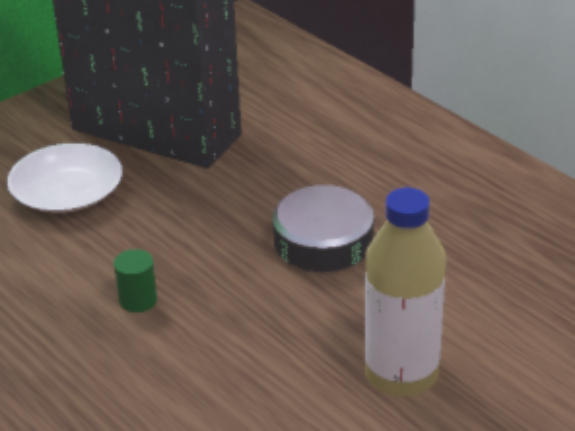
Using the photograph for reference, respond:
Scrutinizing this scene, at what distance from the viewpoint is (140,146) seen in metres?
1.278

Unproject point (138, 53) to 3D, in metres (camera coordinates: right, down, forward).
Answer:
(-0.133, -0.145, 1.212)

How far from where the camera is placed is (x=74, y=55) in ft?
4.106

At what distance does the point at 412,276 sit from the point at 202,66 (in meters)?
0.342

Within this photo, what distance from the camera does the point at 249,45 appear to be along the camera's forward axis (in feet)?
4.693

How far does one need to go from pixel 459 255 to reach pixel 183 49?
29.8 centimetres

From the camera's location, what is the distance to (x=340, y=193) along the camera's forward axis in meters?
1.158

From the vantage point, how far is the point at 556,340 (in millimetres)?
1055

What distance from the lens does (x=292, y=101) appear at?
134.1 centimetres

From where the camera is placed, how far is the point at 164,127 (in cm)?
124.8

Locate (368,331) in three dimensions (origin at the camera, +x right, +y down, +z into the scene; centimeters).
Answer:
(5.9, 8.5, 99.6)

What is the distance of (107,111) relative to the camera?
1272mm

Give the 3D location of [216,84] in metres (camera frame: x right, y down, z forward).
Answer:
(-0.064, -0.118, 1.222)

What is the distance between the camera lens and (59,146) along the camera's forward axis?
1255 millimetres
